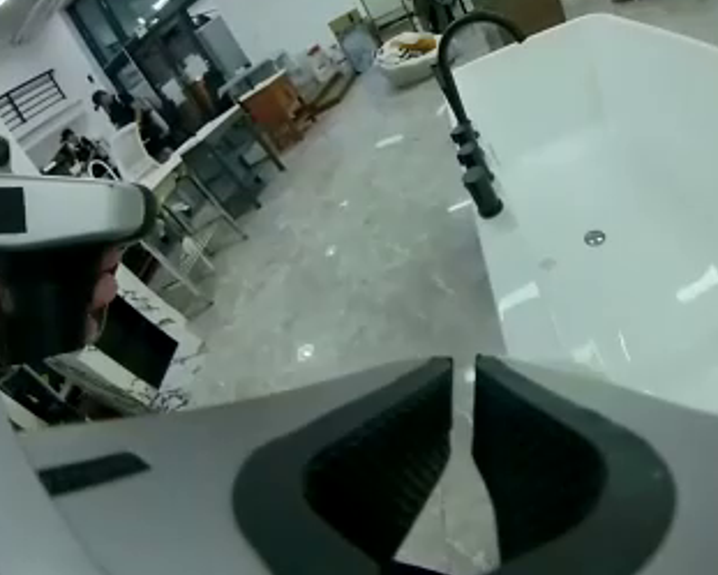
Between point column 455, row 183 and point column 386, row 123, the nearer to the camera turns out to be point column 455, row 183.
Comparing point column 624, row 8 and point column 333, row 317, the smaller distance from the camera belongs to point column 333, row 317.
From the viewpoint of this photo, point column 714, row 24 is 3.5 ft away.
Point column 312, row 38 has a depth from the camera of 16.1 ft.
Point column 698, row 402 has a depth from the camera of 1.6 ft.
